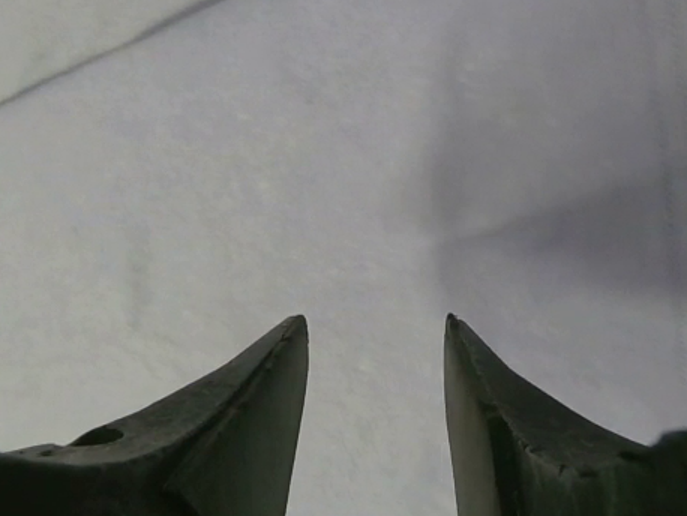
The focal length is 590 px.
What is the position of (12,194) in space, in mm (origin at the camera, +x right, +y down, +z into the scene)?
(-131, -25, 244)

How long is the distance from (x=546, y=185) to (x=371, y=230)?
5.6 centimetres

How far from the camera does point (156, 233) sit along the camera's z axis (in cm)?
22.2

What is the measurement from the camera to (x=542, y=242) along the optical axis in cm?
16.6

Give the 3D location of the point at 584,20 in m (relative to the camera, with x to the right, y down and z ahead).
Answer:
(0.059, -0.059, 0.140)

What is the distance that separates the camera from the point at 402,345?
198mm

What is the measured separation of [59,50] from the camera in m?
0.208

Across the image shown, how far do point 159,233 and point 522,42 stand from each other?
14.3 cm

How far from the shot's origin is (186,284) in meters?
0.226

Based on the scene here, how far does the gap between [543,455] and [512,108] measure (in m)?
0.112

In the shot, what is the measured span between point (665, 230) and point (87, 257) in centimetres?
20.8

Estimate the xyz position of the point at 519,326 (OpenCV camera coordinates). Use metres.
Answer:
(0.055, 0.021, 0.178)

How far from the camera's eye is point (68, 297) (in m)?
0.255

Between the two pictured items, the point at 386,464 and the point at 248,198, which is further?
the point at 386,464

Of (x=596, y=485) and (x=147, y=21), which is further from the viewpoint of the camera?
(x=147, y=21)

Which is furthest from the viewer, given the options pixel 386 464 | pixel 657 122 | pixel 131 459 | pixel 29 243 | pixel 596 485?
pixel 29 243

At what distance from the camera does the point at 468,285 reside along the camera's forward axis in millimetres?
180

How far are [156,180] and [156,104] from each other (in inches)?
1.06

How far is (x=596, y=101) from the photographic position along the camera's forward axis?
146 millimetres

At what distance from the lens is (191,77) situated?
191mm

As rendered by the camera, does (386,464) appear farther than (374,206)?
Yes

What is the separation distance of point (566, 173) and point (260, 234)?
10.2cm

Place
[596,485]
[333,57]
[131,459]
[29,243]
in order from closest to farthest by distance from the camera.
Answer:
[596,485] < [131,459] < [333,57] < [29,243]
